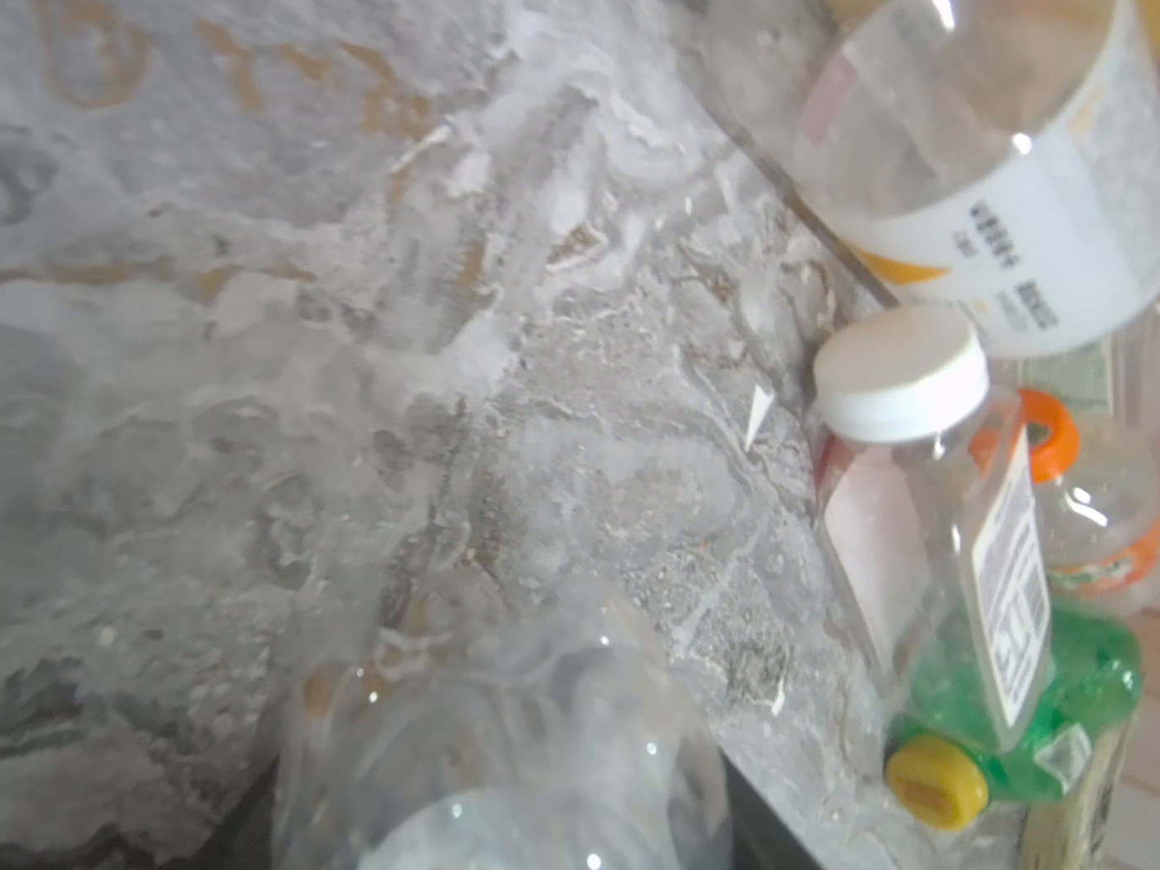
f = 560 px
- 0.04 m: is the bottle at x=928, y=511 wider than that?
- Yes.
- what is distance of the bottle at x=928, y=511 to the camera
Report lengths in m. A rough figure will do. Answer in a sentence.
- The camera is 0.16 m from the bottle at x=928, y=511.
